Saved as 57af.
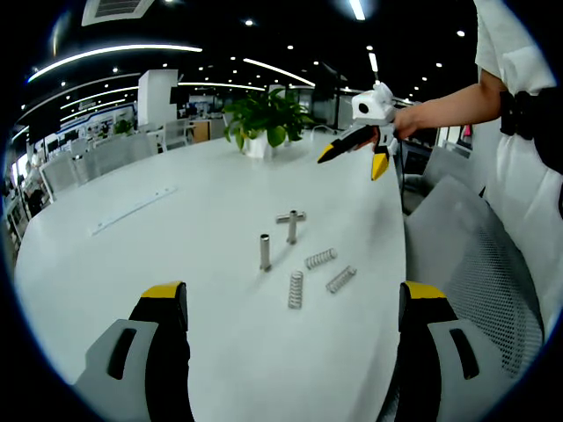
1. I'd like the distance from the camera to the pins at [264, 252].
23.4 centimetres
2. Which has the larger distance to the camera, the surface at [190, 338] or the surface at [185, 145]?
the surface at [185, 145]
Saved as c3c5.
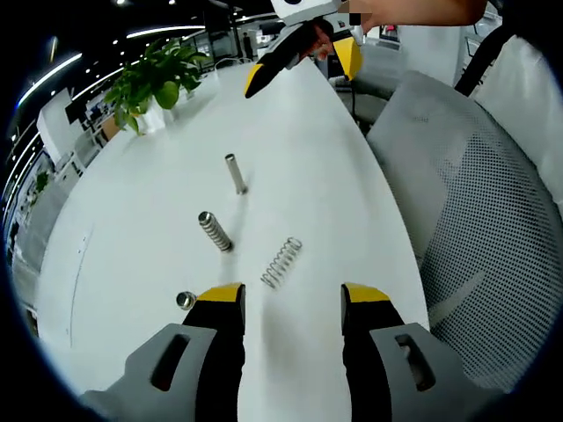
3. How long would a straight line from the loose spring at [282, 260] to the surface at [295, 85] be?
61.9 centimetres
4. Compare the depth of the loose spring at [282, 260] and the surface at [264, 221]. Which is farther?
the surface at [264, 221]
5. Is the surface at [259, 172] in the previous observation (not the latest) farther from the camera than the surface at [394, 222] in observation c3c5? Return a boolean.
true
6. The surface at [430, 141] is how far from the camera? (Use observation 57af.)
243.4 centimetres
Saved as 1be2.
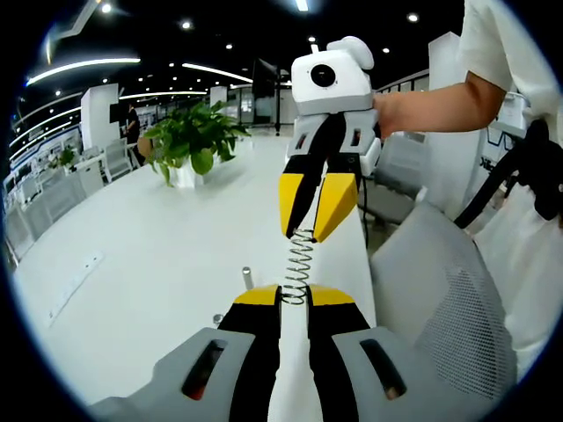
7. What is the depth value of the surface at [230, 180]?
67.7 centimetres
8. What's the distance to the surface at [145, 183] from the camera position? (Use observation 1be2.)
64.9 centimetres
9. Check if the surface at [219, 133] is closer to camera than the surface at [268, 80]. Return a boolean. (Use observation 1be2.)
true
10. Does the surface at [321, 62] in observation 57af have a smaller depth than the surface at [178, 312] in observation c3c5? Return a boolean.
false
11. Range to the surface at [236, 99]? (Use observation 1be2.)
522.5 centimetres
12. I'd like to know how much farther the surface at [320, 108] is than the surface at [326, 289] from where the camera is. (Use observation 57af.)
501.4 centimetres
